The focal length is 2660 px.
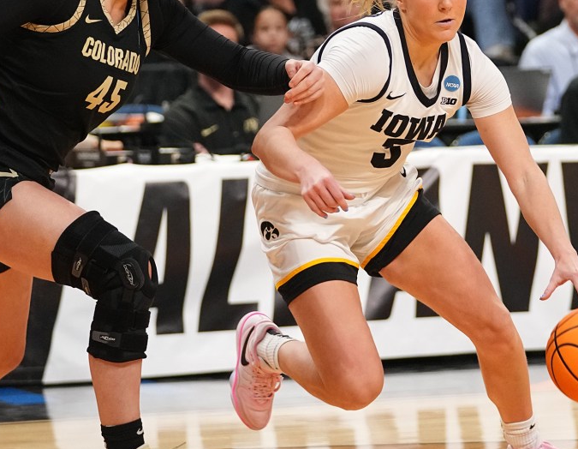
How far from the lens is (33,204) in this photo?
7407 mm

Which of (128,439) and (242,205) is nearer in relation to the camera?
(128,439)

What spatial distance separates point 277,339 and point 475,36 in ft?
41.4

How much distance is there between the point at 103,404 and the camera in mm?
7546

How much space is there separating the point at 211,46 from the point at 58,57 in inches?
32.9

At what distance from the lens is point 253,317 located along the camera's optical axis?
30.0ft

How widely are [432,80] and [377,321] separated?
5354 millimetres

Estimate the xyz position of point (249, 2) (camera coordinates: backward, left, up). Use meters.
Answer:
(-19.54, 0.29, 1.63)

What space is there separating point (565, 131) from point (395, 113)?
7.72 meters

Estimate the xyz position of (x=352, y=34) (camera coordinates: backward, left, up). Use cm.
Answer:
(-803, -19, 57)

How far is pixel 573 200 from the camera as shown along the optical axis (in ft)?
44.4

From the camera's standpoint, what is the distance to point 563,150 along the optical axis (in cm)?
1354

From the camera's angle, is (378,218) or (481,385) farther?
(481,385)

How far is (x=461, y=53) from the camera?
822cm

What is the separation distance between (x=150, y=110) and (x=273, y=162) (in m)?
9.48

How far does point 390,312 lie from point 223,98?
2.72 m

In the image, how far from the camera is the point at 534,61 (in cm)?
1813

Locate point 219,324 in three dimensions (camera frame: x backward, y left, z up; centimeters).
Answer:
(-1313, 34, -49)

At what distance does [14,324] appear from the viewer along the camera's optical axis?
8131 millimetres

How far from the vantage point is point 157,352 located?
1311cm

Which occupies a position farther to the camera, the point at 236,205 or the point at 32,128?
the point at 236,205
